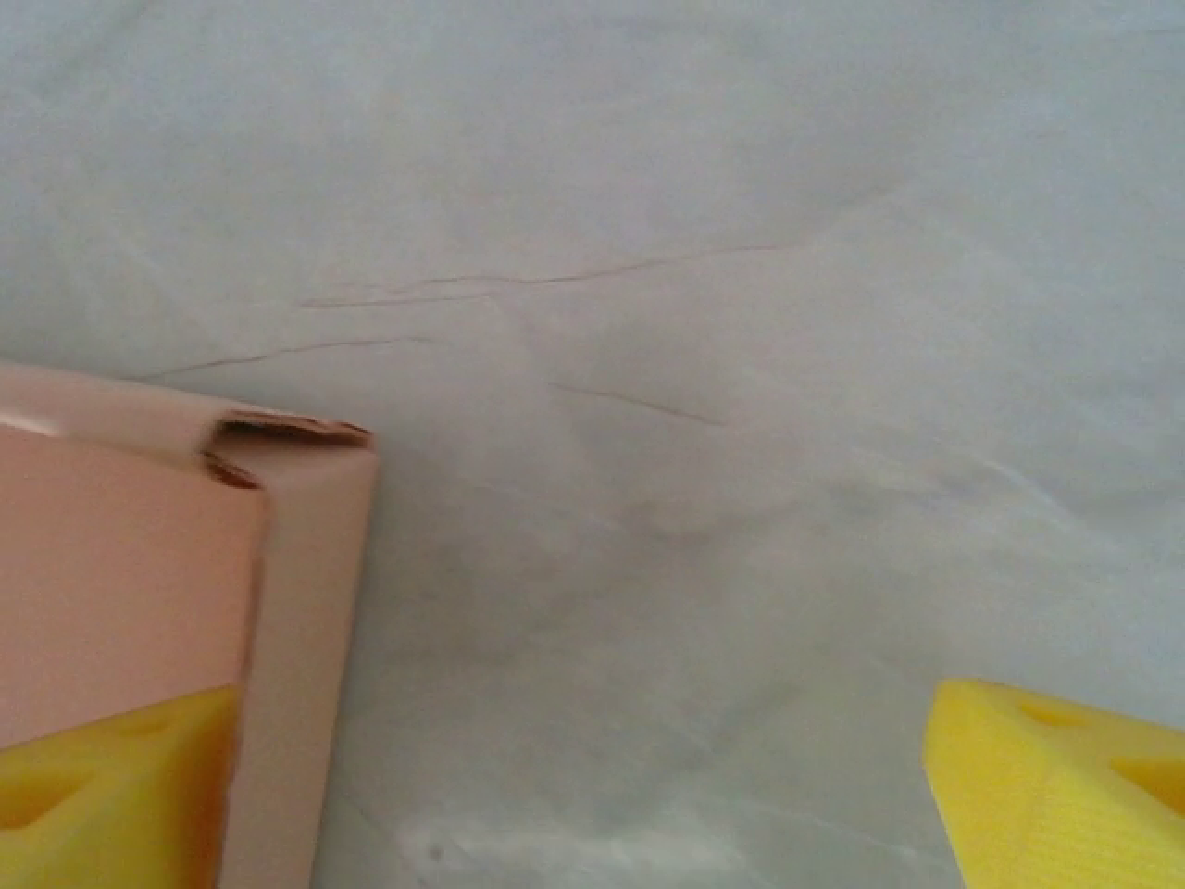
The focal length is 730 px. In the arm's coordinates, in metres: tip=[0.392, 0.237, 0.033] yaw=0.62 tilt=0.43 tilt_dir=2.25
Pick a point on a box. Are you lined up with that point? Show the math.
Box: at (182, 532)
Going straight down, the gripper lands at: (598, 672)
Gap right in the picture ≈ -0.063 m
Gap up in the picture ≈ 0.023 m
Picture right, in the arm's axes = (cos(yaw), sin(yaw)) = (cos(0.62), sin(0.62)) = (0.814, 0.581)
Picture up, in the arm's axes = (-sin(yaw), cos(yaw)) = (-0.581, 0.814)
Move = gap right · picture right + gap up · picture up = -0.063 · (0.814, 0.581) + 0.023 · (-0.581, 0.814) = (-0.065, -0.018) m
Goal = tip + move = (0.392, 0.237) + (-0.065, -0.018) = (0.327, 0.219) m
Length of the move = √((-0.065)² + (-0.018)²) = 0.067 m
Lined up (within 0.02 m)? 0.067 ≥ 0.02, so no
